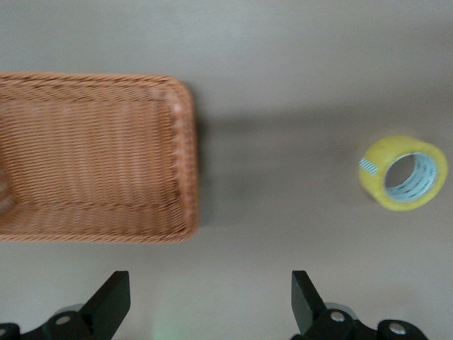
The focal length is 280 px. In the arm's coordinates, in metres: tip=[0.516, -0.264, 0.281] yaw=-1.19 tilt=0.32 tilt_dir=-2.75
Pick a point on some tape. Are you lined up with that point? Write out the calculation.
Tape: pixel (423, 184)
Where the gripper would land: (220, 142)
Gap right in the image ≈ 0.311 m
Gap up in the image ≈ -0.064 m
Image right, in the arm's axes = (cos(yaw), sin(yaw)) = (cos(-1.19), sin(-1.19)) = (0.372, -0.928)
Image up, in the arm's axes = (-sin(yaw), cos(yaw)) = (0.928, 0.372)
Move = gap right × image right + gap up × image up = 0.311 × (0.372, -0.928) + (-0.064) × (0.928, 0.372) = (0.056, -0.312) m
New position = tip + move = (0.516, -0.264) + (0.056, -0.312) = (0.572, -0.576) m
Distance to move = √(0.056² + (-0.312)²) = 0.317 m
Lined up (within 0.02 m)? 0.317 ≥ 0.02, so no
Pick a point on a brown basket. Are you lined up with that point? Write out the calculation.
Brown basket: pixel (98, 166)
Where the gripper would land: (220, 142)
Gap right in the image ≈ -0.195 m
Gap up in the image ≈ -0.036 m
Image right, in the arm's axes = (cos(yaw), sin(yaw)) = (cos(-1.19), sin(-1.19)) = (0.372, -0.928)
Image up, in the arm's axes = (-sin(yaw), cos(yaw)) = (0.928, 0.372)
Move = gap right × image right + gap up × image up = -0.195 × (0.372, -0.928) + (-0.036) × (0.928, 0.372) = (-0.106, 0.168) m
New position = tip + move = (0.516, -0.264) + (-0.106, 0.168) = (0.410, -0.096) m
Distance to move = √((-0.106)² + 0.168²) = 0.199 m
Lined up (within 0.02 m)? 0.199 ≥ 0.02, so no
